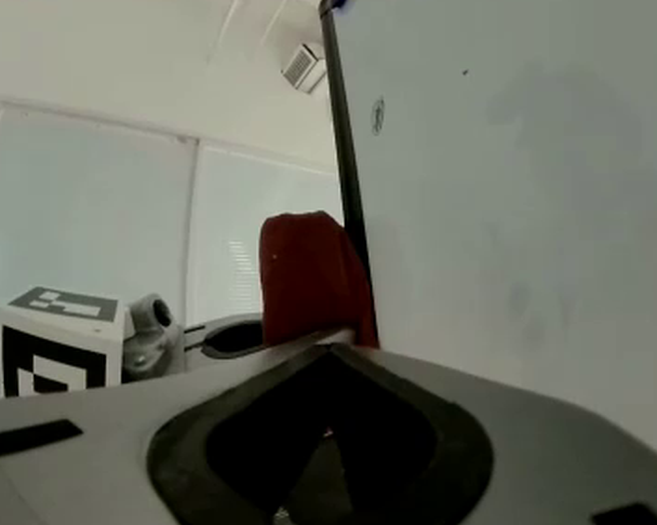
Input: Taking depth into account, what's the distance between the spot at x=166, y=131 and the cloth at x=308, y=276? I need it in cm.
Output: About 164.8 cm.
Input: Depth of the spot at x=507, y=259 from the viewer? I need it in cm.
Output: The spot at x=507, y=259 sits about 10.7 cm away.
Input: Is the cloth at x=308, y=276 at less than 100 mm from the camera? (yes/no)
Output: no
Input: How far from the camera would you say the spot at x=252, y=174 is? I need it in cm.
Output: Roughly 162.6 cm.
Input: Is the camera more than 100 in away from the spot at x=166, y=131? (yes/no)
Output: no
